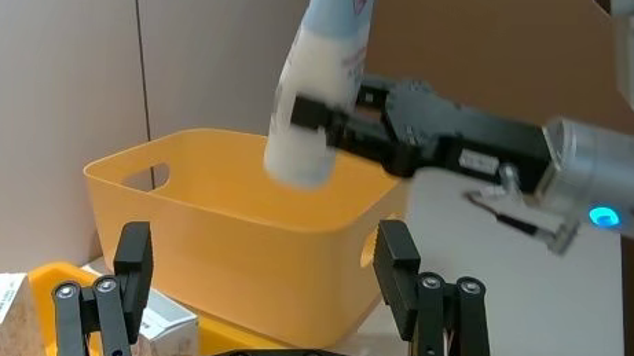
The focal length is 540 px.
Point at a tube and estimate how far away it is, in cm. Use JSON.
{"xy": [322, 69], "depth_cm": 30.8}
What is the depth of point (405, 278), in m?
0.16
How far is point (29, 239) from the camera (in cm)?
54.2
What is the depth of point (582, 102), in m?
0.76
